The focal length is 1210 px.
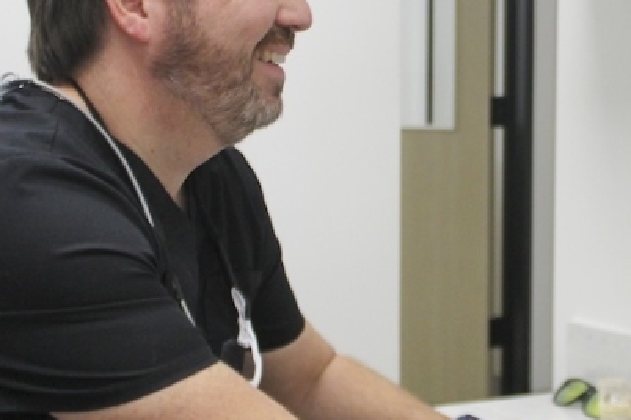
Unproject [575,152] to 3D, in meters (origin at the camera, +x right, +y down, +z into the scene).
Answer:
(0.44, -0.10, 2.00)

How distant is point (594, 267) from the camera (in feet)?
6.43

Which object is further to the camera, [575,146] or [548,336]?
[548,336]

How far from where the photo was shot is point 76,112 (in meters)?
1.26

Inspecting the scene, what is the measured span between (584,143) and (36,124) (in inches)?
41.7

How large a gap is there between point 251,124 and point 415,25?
2470 millimetres

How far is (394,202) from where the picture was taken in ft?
8.03

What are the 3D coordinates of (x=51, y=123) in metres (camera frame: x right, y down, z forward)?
(-0.25, -0.08, 1.21)

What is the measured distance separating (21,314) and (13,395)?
0.08m

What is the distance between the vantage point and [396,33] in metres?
2.43

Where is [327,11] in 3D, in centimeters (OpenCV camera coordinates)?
(2, -38, 235)

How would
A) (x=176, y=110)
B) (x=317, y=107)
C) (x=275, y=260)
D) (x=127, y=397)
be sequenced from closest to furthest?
1. (x=127, y=397)
2. (x=176, y=110)
3. (x=275, y=260)
4. (x=317, y=107)

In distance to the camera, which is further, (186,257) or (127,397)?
(186,257)

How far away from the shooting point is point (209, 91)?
1305 mm

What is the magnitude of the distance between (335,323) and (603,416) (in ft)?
2.52

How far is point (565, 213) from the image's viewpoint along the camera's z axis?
2.03 meters

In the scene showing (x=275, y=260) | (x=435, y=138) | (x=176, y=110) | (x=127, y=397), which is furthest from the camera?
(x=435, y=138)

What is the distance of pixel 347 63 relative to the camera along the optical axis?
93.7 inches

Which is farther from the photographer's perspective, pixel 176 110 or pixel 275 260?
pixel 275 260

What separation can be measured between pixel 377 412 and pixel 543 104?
2457 mm

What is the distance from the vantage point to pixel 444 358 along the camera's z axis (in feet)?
12.7

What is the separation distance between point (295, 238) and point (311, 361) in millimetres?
731

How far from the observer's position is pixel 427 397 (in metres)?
3.87
